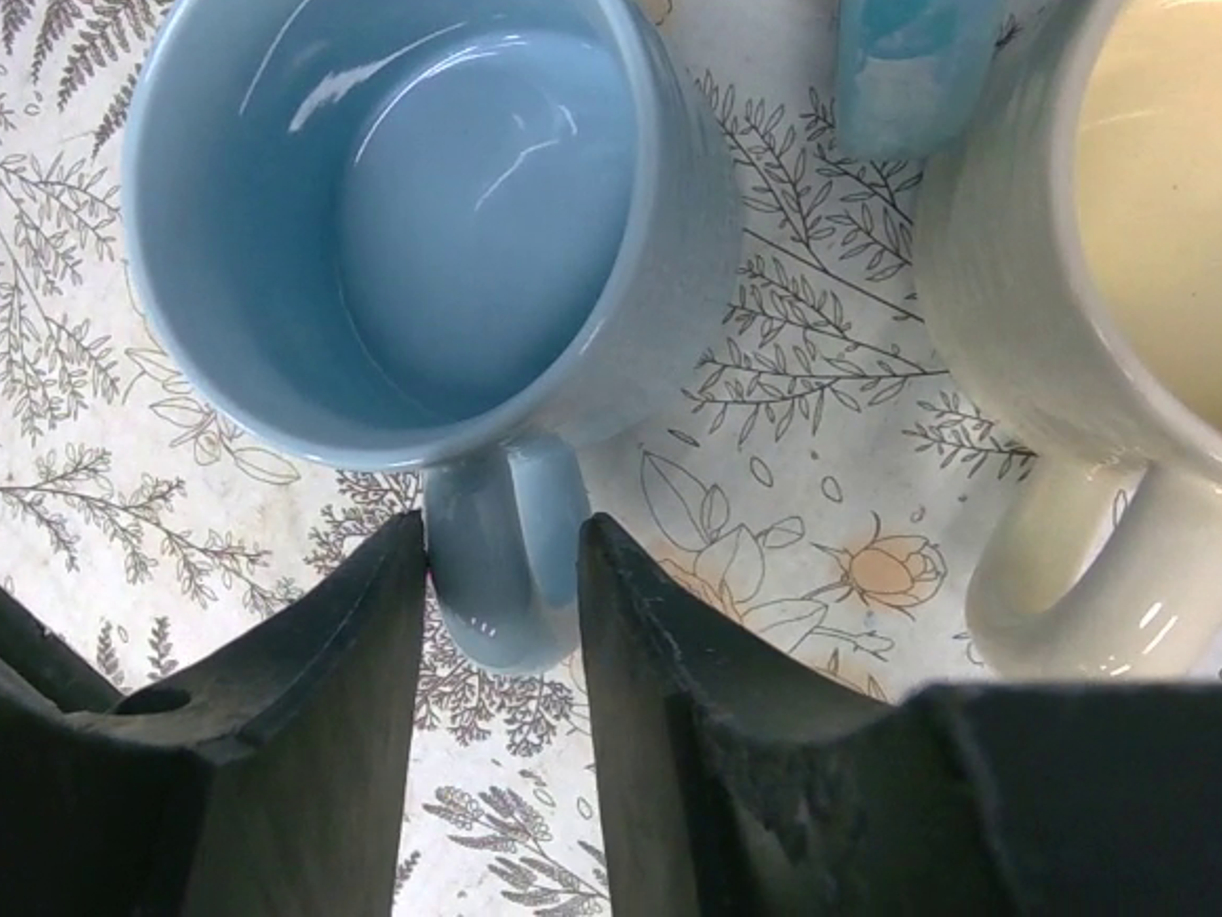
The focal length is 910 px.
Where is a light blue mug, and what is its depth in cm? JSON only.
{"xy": [430, 194], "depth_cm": 21.4}
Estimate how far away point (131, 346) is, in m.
0.255
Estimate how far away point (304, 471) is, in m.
0.241
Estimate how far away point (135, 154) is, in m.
0.149
